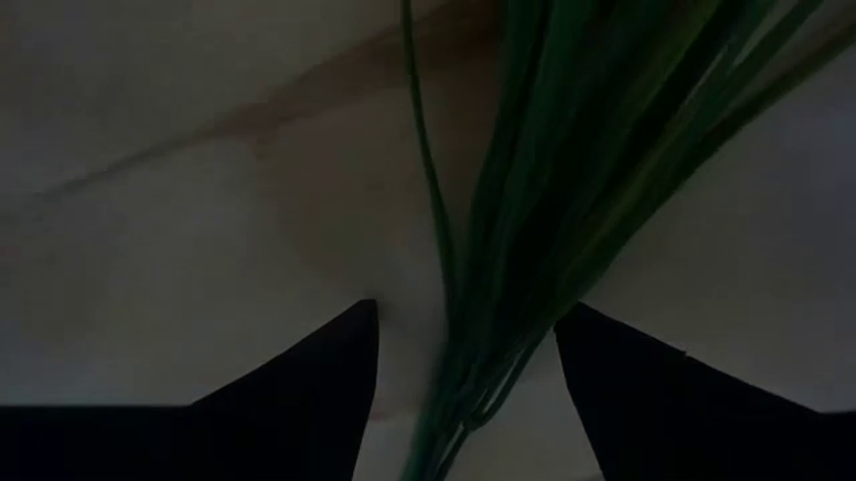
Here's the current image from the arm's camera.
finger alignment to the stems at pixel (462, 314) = Left by 0.3 cm, up by 0.3 cm.
